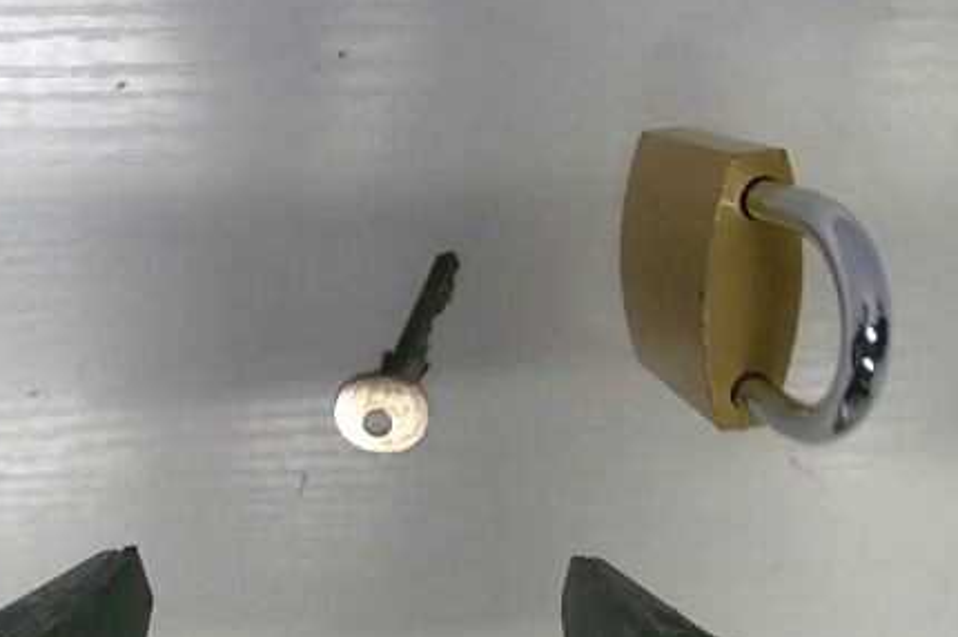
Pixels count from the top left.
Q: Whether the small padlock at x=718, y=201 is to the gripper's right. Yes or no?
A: yes
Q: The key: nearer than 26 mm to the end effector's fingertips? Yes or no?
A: no
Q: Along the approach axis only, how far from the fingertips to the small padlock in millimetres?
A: 47 mm
